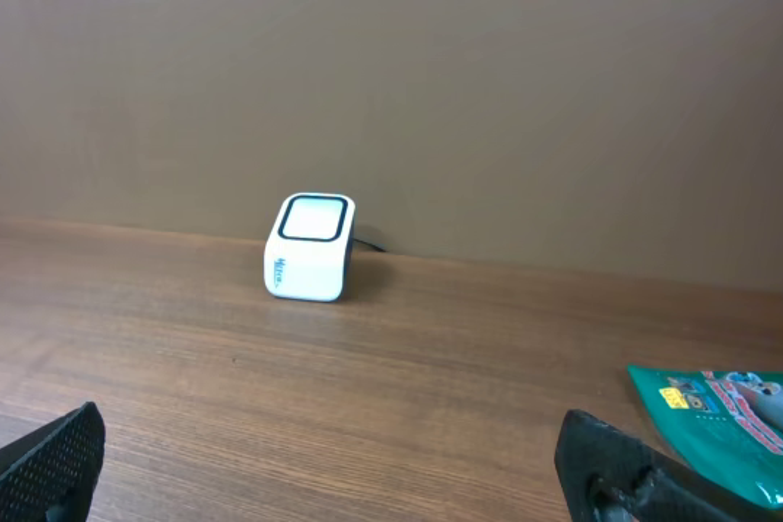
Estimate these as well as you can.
Taken left-right from the claw, the green packet is located 28 centimeters to the right.
Along the tool axis, the green packet sits beyond the tool tip by 19 centimeters.
